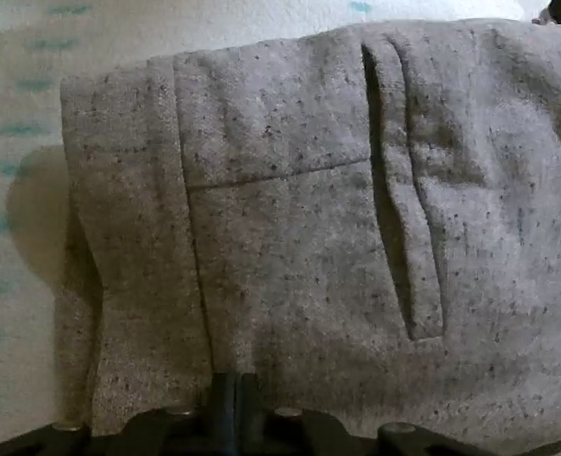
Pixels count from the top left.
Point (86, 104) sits 16.3 cm from the camera.
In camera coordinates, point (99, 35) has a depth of 23.8 cm.
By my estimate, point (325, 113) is 16.4 cm from the camera.
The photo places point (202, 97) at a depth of 16.4 cm.
